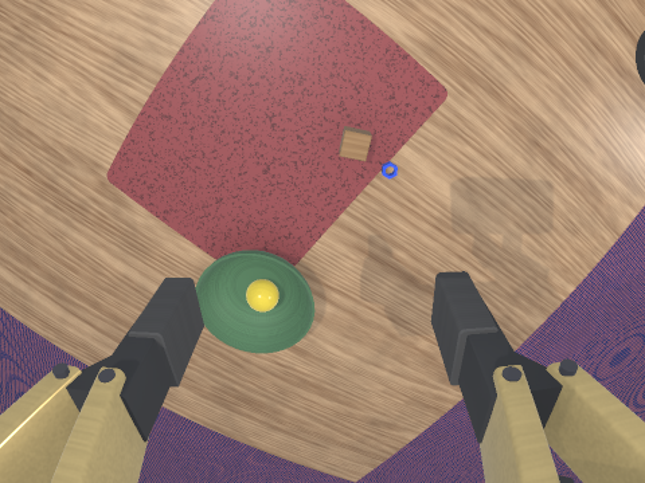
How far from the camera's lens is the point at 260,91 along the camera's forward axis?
0.403 m

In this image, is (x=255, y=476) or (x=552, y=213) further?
(x=255, y=476)

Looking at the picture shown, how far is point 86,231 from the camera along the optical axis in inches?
18.89

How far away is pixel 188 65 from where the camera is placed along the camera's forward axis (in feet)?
1.279

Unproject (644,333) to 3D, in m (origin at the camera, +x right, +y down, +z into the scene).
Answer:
(1.467, 0.427, 1.418)

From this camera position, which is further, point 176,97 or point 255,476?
point 255,476

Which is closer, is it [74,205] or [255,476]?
[74,205]

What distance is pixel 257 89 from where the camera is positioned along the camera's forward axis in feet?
1.318

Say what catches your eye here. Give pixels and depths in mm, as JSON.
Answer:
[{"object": "nut", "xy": [389, 175], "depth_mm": 434}, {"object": "bowl", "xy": [237, 314], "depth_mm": 514}, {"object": "ball", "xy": [262, 295], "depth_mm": 465}, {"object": "cube", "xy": [355, 144], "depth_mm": 399}]

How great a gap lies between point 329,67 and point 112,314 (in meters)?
0.451

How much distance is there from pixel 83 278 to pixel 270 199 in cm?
30.6

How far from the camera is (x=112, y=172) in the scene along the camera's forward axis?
44.3 cm

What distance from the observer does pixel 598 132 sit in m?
0.405

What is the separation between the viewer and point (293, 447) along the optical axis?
2.163 ft

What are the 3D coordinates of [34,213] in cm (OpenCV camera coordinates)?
(-40.4, -3.8, 47.0)

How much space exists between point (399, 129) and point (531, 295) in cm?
30.0

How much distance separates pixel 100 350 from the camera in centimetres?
57.3

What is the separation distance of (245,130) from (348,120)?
0.365ft
